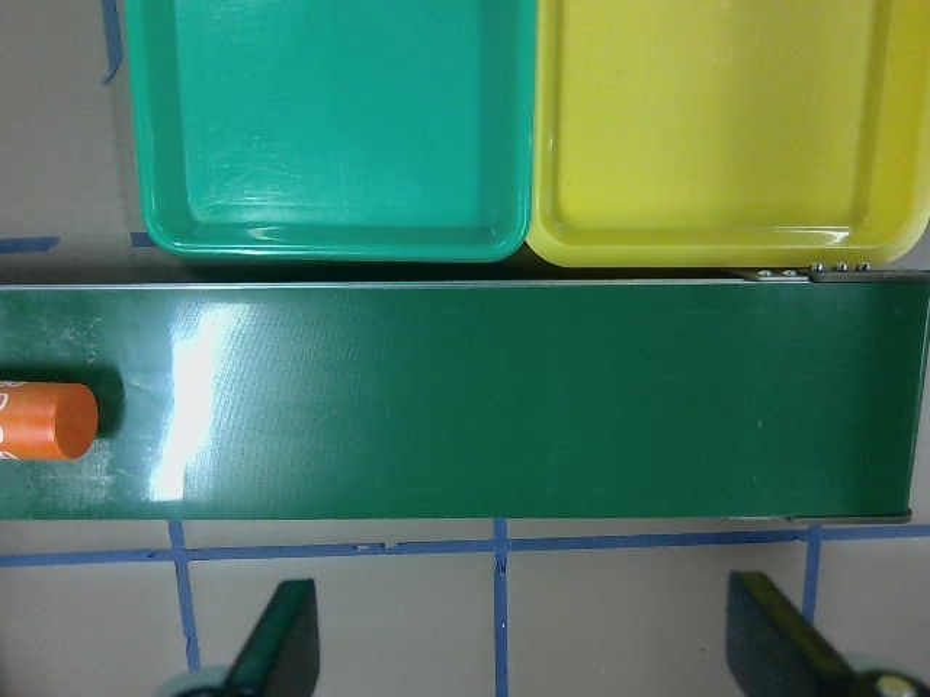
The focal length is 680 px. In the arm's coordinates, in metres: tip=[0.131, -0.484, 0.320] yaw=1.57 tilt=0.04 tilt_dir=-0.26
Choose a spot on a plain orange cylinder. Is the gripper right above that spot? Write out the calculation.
Plain orange cylinder: pixel (50, 420)
Going straight down, the gripper lands at: (492, 380)
Error right in the picture ≈ -0.255 m
Error up in the picture ≈ -0.010 m
Picture right, in the arm's axes = (cos(yaw), sin(yaw)) = (cos(1.57), sin(1.57)) = (0.001, 1.000)
Picture up, in the arm's axes = (-sin(yaw), cos(yaw)) = (-1.000, 0.001)
Move = error right × picture right + error up × picture up = -0.255 × (0.001, 1.000) + (-0.010) × (-1.000, 0.001) = (0.010, -0.255) m
New position = tip + move = (0.131, -0.484) + (0.010, -0.255) = (0.141, -0.739) m
Length of the move = √(0.010² + (-0.255)²) = 0.255 m
Lined up (within 0.02 m)? 0.255 ≥ 0.02, so no
